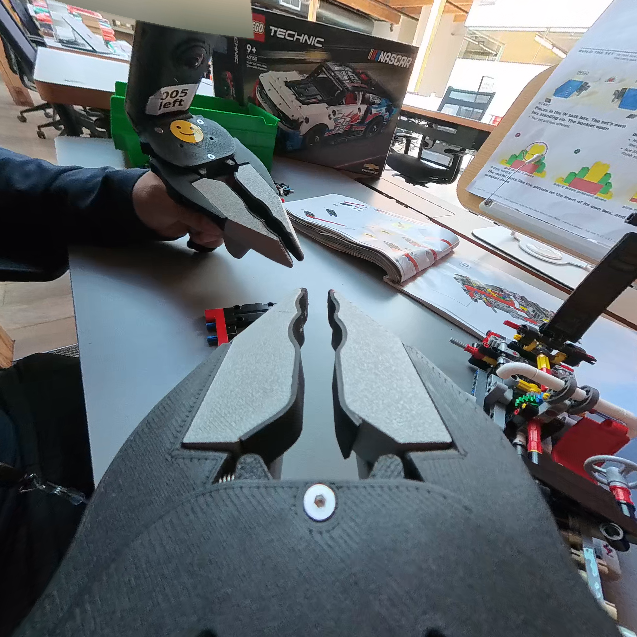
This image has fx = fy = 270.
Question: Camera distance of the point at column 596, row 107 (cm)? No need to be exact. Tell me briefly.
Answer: About 38 centimeters from the camera.

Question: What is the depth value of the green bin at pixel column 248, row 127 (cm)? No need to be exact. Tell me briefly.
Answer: 52 centimeters.

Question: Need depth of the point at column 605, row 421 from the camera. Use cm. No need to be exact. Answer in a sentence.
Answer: It's about 16 centimeters away.

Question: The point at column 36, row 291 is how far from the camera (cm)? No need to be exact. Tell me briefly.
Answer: Approximately 115 centimeters.

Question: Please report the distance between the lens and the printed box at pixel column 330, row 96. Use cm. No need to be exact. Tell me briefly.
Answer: Around 64 centimeters.

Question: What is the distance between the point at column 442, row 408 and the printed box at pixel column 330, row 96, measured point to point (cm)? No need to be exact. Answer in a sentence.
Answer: It comes to 80 centimeters.

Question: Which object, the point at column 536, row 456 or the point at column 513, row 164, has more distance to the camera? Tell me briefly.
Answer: The point at column 513, row 164, by depth.

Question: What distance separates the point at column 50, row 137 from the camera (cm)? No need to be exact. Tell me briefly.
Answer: Looks like 268 centimeters.

